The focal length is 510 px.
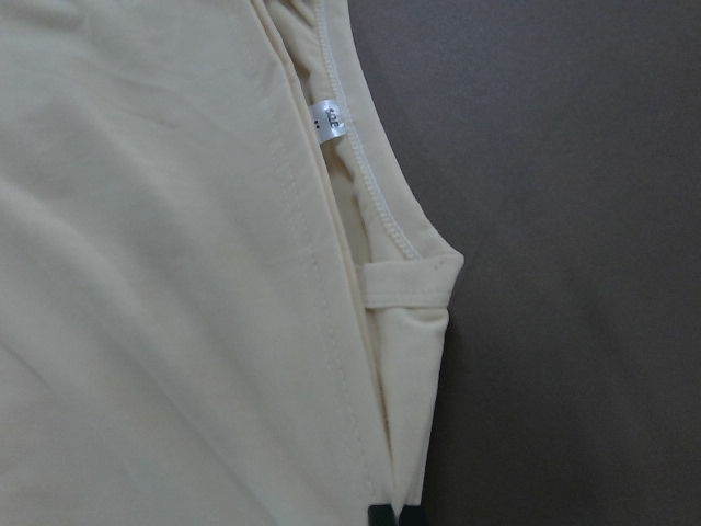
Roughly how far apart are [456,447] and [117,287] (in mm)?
161

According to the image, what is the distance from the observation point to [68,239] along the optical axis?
236 mm

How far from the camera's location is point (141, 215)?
23.3cm

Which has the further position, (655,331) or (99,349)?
(99,349)

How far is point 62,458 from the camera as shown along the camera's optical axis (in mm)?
219

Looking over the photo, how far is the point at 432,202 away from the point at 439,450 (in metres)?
0.102

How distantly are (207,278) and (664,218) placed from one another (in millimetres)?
191

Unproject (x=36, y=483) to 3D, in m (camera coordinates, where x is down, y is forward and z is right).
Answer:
(0.096, 0.217, -0.136)

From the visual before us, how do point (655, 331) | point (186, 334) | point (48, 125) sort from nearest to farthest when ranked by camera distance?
point (655, 331) → point (186, 334) → point (48, 125)

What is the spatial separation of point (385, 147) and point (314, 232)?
0.164ft

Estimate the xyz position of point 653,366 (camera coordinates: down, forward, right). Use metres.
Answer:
(0.040, 0.192, 0.114)

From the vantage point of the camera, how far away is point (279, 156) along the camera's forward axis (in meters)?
0.227

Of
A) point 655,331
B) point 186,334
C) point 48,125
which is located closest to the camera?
point 655,331

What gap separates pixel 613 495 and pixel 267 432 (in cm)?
13.2

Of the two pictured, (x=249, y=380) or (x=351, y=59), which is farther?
(x=351, y=59)

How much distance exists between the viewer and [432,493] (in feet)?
0.640

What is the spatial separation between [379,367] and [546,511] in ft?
0.264

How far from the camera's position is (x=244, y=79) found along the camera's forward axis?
238mm

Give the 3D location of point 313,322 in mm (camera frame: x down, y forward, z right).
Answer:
(25, 208, -16)

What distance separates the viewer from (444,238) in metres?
0.214

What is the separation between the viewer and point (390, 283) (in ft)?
0.679

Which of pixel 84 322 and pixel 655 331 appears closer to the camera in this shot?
pixel 655 331

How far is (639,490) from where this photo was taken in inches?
7.25
